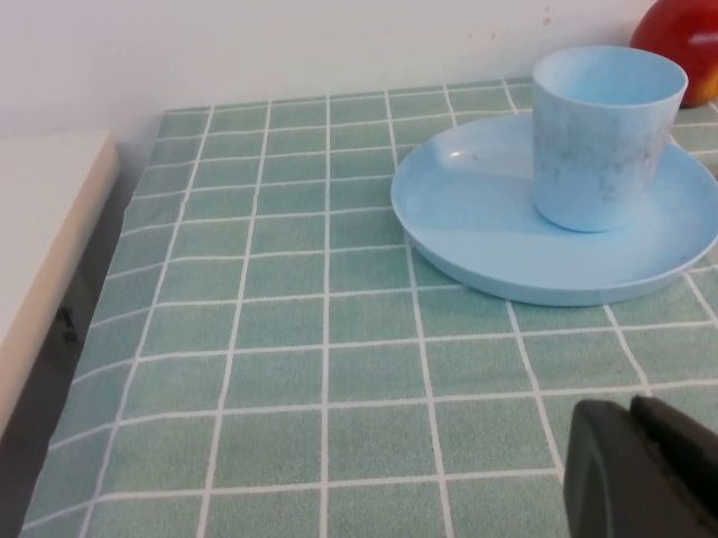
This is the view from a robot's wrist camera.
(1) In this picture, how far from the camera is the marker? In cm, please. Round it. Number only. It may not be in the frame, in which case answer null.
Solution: null
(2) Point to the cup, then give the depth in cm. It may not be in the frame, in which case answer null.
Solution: (x=606, y=135), 30 cm
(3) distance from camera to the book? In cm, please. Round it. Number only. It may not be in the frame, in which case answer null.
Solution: null
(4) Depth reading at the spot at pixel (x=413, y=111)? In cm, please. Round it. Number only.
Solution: 45
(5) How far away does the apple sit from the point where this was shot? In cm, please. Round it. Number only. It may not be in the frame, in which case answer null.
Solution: 40
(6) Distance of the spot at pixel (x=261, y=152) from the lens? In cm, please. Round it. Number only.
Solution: 42
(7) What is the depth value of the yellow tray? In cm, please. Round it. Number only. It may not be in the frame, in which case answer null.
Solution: null
